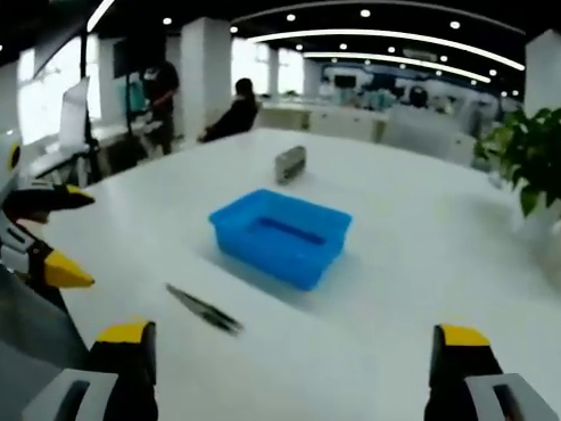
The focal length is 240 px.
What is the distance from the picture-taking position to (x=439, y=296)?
251mm

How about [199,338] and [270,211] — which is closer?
[199,338]

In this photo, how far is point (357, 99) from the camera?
4545 millimetres

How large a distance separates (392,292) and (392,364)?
103 millimetres

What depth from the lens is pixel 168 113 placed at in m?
2.146

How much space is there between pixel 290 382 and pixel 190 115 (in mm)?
4093

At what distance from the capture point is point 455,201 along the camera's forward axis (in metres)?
0.501

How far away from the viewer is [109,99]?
281.6 cm

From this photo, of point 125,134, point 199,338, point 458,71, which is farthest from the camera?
point 458,71

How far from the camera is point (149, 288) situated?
0.270m

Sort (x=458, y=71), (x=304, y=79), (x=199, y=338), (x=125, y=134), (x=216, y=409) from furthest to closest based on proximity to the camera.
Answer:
(x=304, y=79) → (x=458, y=71) → (x=125, y=134) → (x=199, y=338) → (x=216, y=409)

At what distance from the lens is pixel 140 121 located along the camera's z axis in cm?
191.8

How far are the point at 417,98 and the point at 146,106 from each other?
4.968 meters

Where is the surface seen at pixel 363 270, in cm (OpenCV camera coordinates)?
(11.3, 8.2, 30.9)

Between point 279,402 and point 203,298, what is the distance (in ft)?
0.493

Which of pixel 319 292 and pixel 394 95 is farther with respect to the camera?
pixel 394 95

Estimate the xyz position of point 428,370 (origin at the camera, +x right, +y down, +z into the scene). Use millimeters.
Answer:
(144, 160, 166)

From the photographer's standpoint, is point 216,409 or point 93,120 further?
point 93,120

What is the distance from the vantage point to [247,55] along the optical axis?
4.374 metres

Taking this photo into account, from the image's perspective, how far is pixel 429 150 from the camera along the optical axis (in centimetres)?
135.1

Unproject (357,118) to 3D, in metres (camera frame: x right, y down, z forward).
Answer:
(0.836, -1.001, 2.400)

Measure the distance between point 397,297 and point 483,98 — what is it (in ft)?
17.230

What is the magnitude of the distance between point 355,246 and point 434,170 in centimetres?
59.1
